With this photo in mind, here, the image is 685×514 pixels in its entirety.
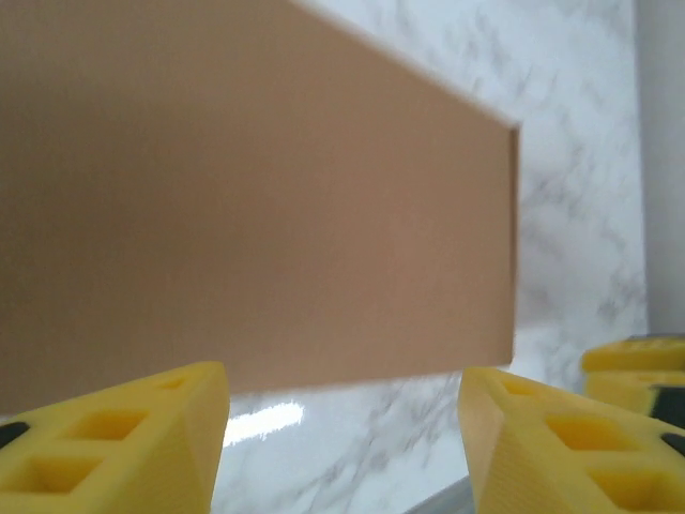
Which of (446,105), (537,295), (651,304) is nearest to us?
(446,105)

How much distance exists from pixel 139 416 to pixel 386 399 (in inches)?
8.49

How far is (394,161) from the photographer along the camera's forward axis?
0.754 ft

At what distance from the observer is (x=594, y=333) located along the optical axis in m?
0.480

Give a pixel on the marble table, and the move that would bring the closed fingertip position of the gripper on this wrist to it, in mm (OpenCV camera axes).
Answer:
(578,161), offset (266, -136, 373)

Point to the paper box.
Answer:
(258,205)

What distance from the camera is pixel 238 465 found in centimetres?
20.2

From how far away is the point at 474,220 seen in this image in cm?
25.7

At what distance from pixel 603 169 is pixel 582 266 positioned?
14.0cm

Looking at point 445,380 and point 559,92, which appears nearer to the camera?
point 445,380

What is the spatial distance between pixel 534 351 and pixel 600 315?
167 millimetres

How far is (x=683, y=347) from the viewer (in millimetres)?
255

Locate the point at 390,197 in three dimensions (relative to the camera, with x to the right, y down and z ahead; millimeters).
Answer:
(27, -31, 228)

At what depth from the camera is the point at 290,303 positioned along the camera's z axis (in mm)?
201

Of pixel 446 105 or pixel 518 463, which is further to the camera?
pixel 446 105

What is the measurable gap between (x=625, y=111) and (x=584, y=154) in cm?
16.7

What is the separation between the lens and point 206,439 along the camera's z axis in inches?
3.24

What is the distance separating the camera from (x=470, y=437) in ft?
0.292

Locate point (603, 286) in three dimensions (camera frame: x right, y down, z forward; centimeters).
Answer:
(31.6, 3.8, 50.1)
